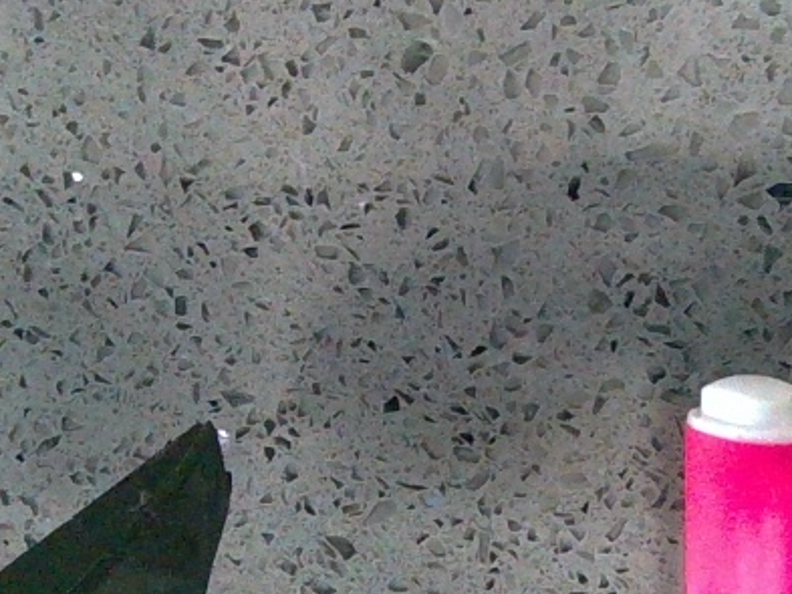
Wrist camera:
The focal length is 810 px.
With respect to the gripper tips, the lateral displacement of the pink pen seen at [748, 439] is 2.4 cm to the right.
